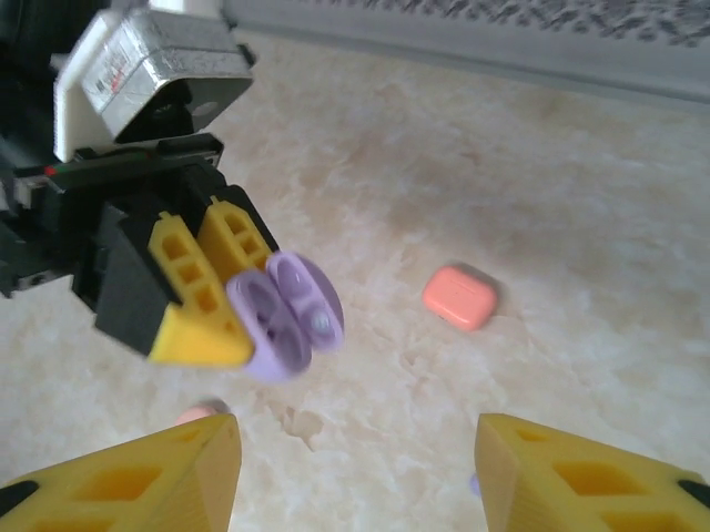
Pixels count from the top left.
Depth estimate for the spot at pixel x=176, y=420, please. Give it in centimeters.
The spot at pixel x=176, y=420 sits about 41.8 centimeters away.

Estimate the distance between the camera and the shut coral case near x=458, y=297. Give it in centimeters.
Maybe 36.6 centimeters.

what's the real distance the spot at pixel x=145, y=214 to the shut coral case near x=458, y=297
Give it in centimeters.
26.5 centimeters

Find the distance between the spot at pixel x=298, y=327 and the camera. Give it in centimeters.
It's about 18.7 centimeters away.

